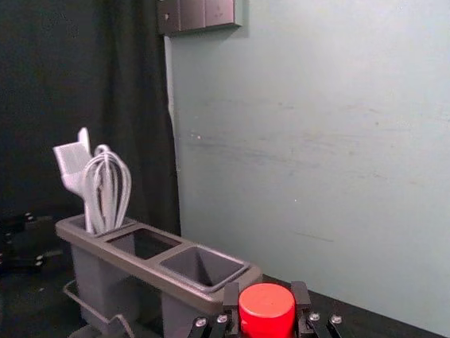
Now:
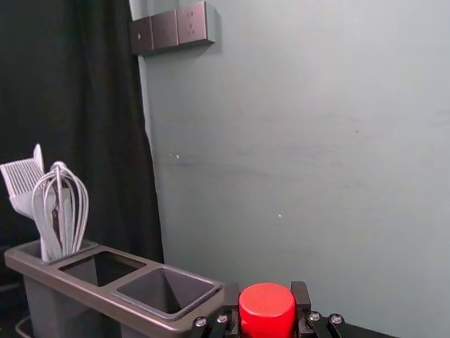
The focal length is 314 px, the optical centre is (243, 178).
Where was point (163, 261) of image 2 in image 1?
[182, 236]
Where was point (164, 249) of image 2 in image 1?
[182, 225]
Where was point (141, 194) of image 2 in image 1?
[163, 172]
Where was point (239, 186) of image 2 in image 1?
[258, 169]
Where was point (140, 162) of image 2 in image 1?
[163, 141]
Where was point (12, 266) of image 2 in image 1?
[62, 236]
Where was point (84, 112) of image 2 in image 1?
[112, 90]
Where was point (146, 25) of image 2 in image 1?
[174, 6]
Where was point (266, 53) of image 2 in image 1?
[292, 40]
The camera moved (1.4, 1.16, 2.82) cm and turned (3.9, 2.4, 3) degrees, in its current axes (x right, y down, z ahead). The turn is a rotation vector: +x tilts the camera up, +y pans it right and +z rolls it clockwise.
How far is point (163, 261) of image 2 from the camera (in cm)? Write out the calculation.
In image 1: (182, 236)
Lens distortion: small
Corrected for the turn = (182, 236) rotated by (-3.9, -2.4, -3) degrees = (171, 263)
Parallax in x = 171 - 163 = 8 px, too small to triangulate
Estimated depth: about 100.6 cm
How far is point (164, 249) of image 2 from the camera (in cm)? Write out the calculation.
In image 1: (182, 225)
Lens distortion: small
Corrected for the turn = (182, 225) rotated by (-3.9, -2.4, -3) degrees = (171, 251)
Parallax in x = 171 - 164 = 7 px, too small to triangulate
Estimated depth: about 101.0 cm
